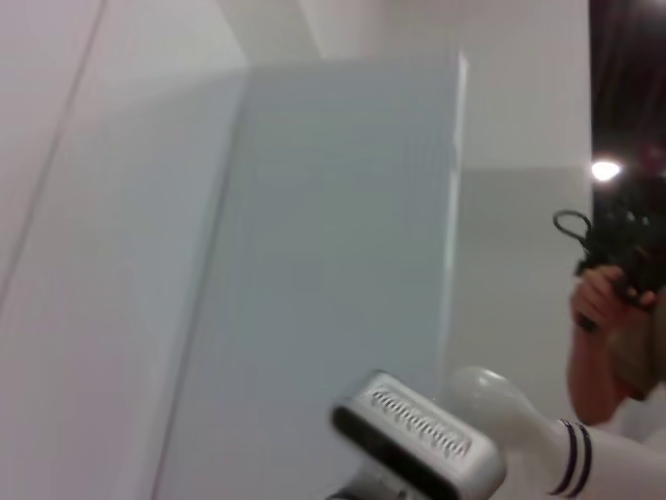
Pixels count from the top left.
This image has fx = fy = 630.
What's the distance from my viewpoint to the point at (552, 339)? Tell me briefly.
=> Somewhere near 176.5 centimetres.
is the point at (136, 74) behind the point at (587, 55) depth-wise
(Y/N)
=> N
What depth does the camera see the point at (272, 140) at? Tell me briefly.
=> Maybe 105.9 centimetres.
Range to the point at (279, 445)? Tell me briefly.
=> Around 85.2 centimetres.
